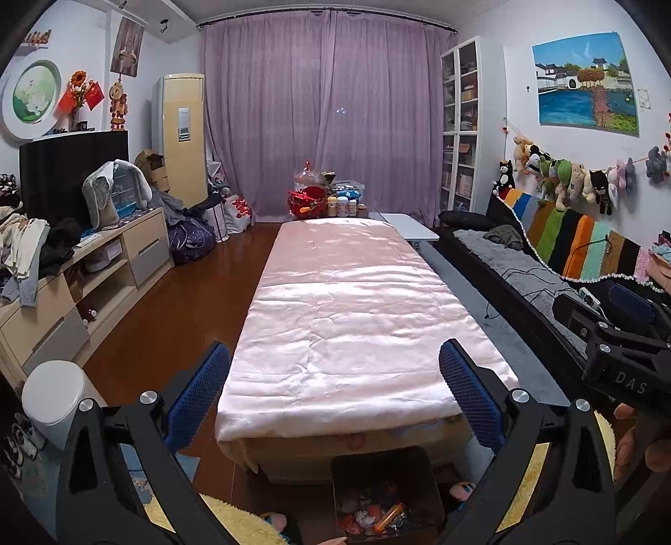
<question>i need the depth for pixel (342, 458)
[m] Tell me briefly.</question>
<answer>Approximately 0.41 m.</answer>
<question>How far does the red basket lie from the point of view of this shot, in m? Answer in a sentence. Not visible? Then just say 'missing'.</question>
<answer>Its depth is about 1.32 m.</answer>
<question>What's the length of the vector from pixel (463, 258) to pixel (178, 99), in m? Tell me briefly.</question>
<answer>roughly 2.66 m</answer>
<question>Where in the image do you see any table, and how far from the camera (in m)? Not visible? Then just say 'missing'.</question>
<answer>(339, 318), 0.57 m</answer>
